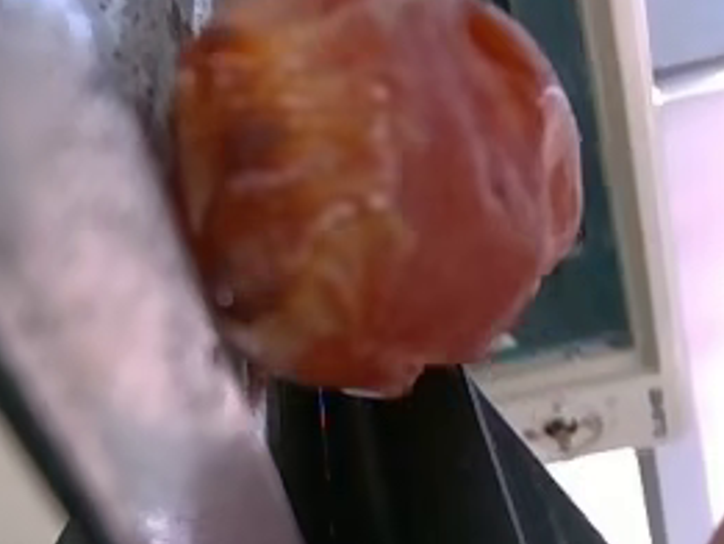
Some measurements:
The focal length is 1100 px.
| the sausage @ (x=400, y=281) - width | 2.5 cm |
